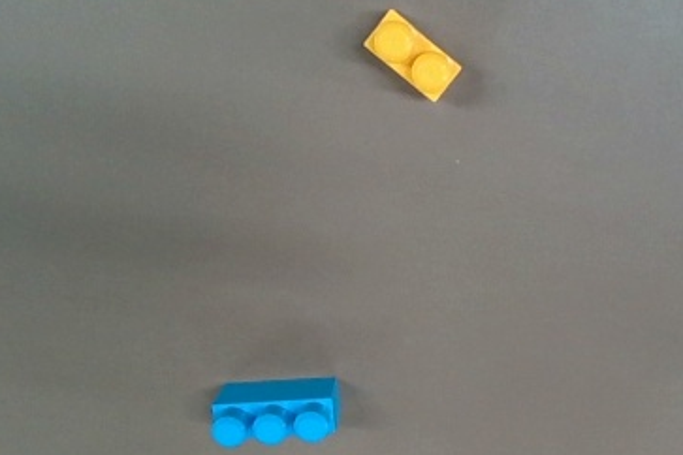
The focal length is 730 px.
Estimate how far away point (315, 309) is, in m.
0.594
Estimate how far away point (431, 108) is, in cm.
54.7
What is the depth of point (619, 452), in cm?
64.9
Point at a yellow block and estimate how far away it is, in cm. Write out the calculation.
Pixel: (411, 53)
Opposite edges: (377, 26), (448, 85)
Size in the image = √((448 − 377)² + (85 − 26)²) = 92 px
Real size ≈ 6.0 cm
Distance from the camera = focal length × real size / size in the image = 730 × 6.0 / 92 = 47.6 cm
